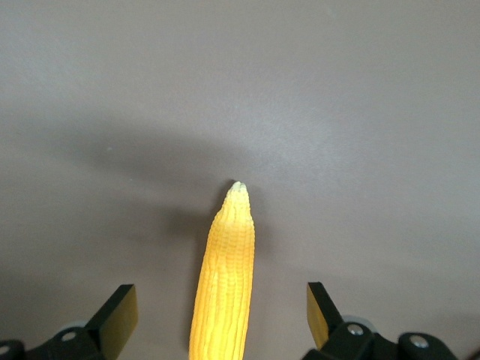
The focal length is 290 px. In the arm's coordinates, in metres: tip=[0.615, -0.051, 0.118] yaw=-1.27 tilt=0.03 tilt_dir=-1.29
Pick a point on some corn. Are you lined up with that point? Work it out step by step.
Corn: at (223, 292)
Spot straight below the gripper: (224, 245)
Gap right in the picture ≈ -0.001 m
Gap up in the picture ≈ -0.037 m
Picture right, in the arm's axes = (cos(yaw), sin(yaw)) = (cos(-1.27), sin(-1.27)) = (0.296, -0.955)
Picture up, in the arm's axes = (-sin(yaw), cos(yaw)) = (0.955, 0.296)
Move = gap right * picture right + gap up * picture up = -0.001 * (0.296, -0.955) + (-0.037) * (0.955, 0.296) = (-0.036, -0.010) m
Goal = tip + move = (0.615, -0.051) + (-0.036, -0.010) = (0.579, -0.061) m
Length of the move = sqrt((-0.036)^2 + (-0.010)^2) = 0.037 m
Lined up (within 0.02 m)? 0.037 >= 0.02, so no
